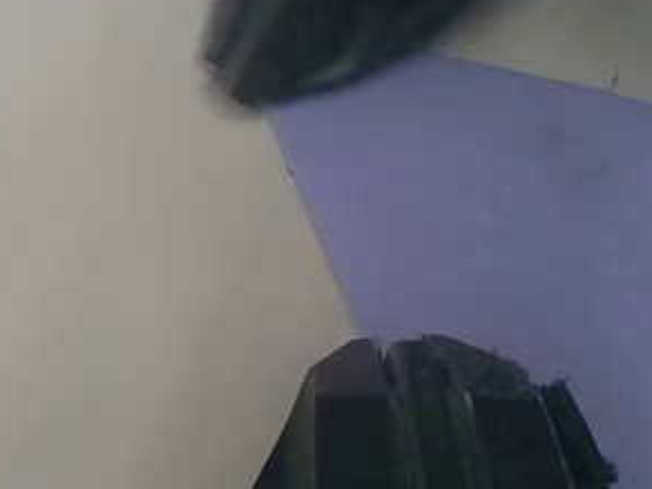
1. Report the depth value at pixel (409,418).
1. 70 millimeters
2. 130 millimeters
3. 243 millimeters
1. 70 millimeters
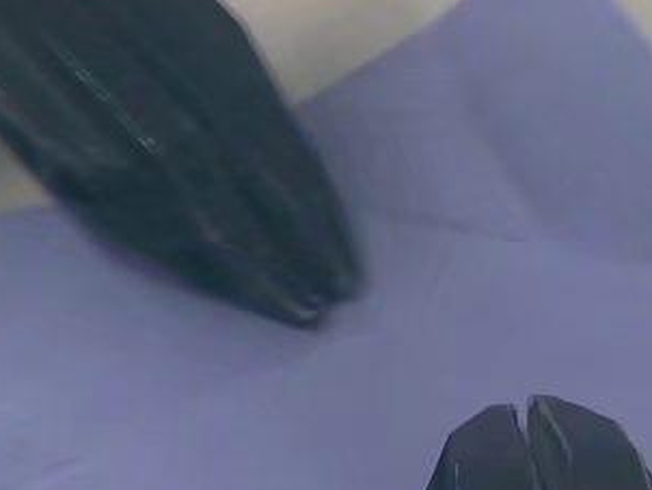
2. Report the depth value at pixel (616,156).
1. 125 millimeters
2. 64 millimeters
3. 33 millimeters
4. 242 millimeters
1. 125 millimeters
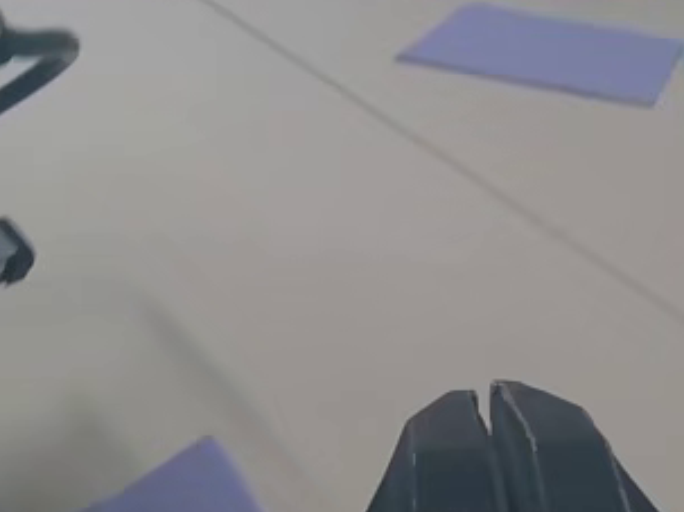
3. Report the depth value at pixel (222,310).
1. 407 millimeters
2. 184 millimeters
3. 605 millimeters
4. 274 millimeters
4. 274 millimeters
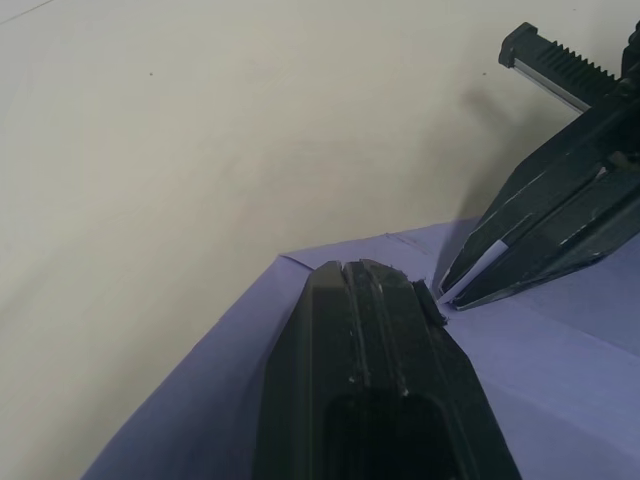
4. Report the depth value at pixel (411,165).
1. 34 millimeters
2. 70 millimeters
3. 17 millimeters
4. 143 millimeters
4. 143 millimeters
